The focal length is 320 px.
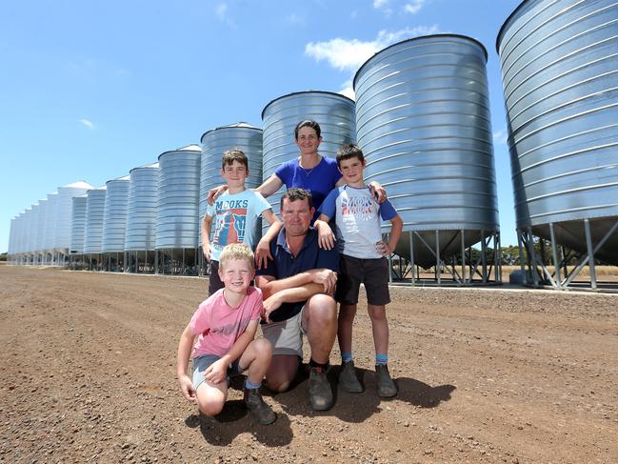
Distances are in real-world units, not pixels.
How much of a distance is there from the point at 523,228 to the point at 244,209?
13.2 m

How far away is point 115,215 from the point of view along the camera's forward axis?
42656 mm

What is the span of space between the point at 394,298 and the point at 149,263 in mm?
39034

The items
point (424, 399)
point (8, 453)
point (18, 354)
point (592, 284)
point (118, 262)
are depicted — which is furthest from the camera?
point (118, 262)

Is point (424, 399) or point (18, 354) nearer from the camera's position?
point (424, 399)

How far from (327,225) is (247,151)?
25643 mm

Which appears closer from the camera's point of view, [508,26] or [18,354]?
[18,354]

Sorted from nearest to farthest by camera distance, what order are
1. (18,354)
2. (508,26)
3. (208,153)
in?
(18,354) < (508,26) < (208,153)

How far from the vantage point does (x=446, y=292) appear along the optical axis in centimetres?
1077

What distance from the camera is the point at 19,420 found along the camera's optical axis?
2.32 meters

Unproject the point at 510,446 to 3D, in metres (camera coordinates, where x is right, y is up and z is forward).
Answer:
(1.29, -1.37, 2.05)

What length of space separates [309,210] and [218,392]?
160 centimetres

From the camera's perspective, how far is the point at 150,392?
2812mm

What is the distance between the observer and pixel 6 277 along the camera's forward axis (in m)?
21.4

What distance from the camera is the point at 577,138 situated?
33.6ft

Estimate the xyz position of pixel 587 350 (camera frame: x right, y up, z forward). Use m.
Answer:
(3.77, -1.60, 4.37)

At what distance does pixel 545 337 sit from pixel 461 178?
31.6ft

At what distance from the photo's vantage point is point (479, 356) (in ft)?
13.3

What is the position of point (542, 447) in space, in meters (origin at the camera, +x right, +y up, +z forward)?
(1.48, -1.37, 2.04)

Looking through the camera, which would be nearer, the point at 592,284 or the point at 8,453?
the point at 8,453

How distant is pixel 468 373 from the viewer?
343 cm

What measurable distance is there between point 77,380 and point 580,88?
47.0 feet

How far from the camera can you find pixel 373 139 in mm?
15211
